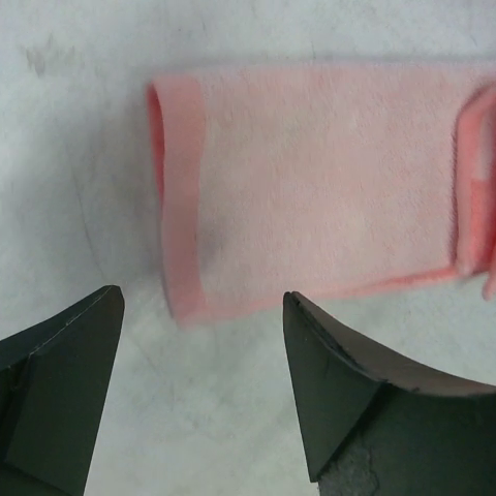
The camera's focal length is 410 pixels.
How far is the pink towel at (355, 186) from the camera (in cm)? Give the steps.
True span ≈ 12.2 cm
Opposite edges: (345, 63), (365, 292)
Span in the image = √((365 − 345)² + (292 − 63)²) = 230 px
Distance = focal length × true span ÷ span in the image = 410 × 12.2 ÷ 230 = 21.7 cm
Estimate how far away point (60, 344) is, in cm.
9.4
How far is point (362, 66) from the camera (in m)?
0.197
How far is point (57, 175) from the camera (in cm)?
16.8
